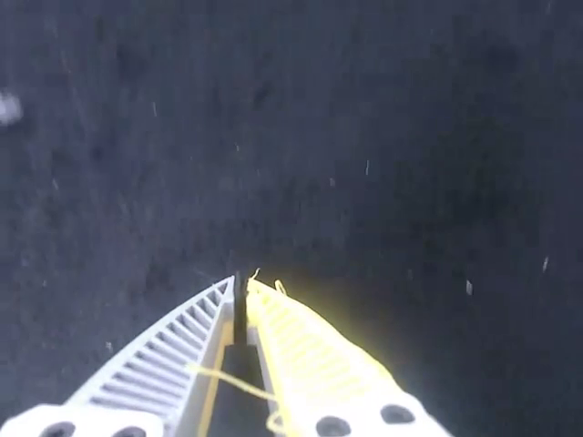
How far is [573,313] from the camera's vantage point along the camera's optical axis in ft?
0.488

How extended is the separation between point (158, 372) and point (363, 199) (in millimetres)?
87

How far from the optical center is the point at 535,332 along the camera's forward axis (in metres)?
0.149

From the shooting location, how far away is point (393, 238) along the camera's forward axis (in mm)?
150

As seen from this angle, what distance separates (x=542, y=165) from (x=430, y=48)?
0.058 m

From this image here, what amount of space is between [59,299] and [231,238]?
62 mm

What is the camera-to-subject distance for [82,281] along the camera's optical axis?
0.141m

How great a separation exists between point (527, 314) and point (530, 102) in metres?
0.076

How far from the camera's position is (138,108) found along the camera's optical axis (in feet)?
0.462

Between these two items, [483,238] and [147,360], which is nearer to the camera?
[147,360]

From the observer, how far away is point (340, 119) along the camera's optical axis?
0.151 m

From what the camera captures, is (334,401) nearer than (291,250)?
Yes

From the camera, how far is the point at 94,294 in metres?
0.141

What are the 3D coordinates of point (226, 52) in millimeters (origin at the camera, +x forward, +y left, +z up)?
(152, 20, 59)

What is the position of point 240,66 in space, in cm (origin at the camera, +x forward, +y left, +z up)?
(15.2, 1.4, 5.4)

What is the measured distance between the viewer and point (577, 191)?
0.149m

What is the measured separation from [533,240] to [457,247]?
0.027 metres

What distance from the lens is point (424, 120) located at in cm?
15.1

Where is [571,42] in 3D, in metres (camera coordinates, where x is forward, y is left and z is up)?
(0.150, -0.106, 0.063)

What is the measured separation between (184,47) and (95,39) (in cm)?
3.3

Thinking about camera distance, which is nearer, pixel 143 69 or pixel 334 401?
pixel 334 401
